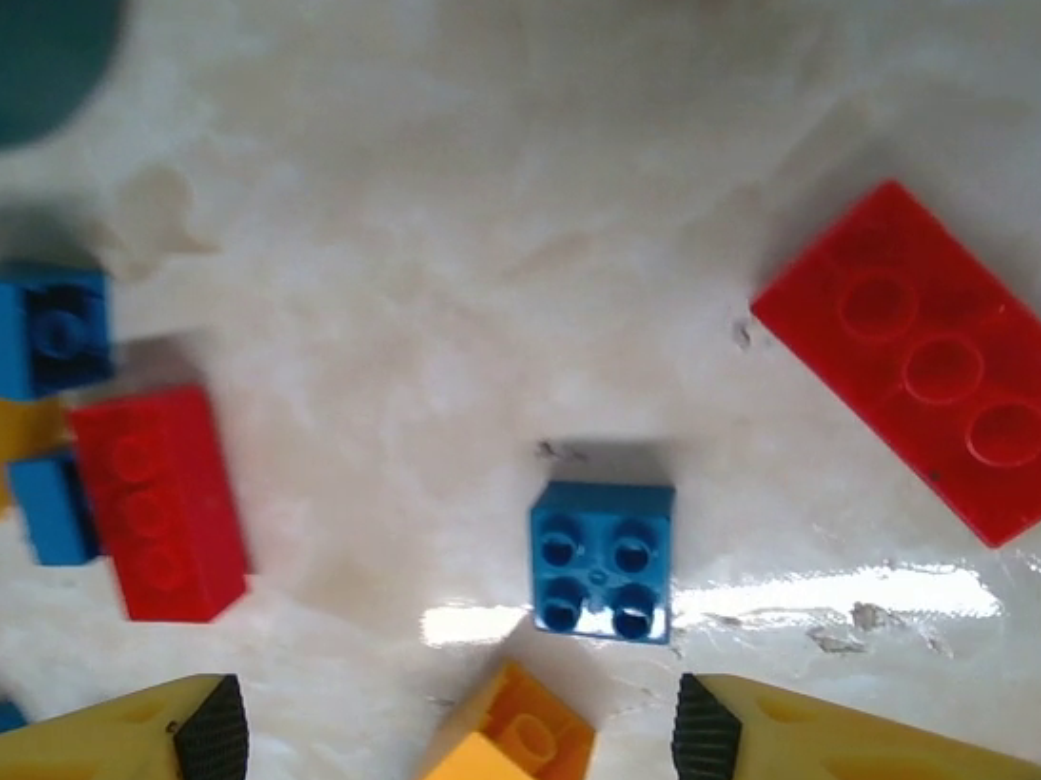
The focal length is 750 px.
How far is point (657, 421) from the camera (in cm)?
17.4
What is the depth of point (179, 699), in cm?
8.1
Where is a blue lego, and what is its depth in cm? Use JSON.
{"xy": [48, 491], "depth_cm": 20.2}
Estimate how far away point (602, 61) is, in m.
0.16
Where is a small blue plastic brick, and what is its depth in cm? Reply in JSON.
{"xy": [598, 535], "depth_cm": 16.6}
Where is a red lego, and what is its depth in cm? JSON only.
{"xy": [920, 339], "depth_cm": 13.2}
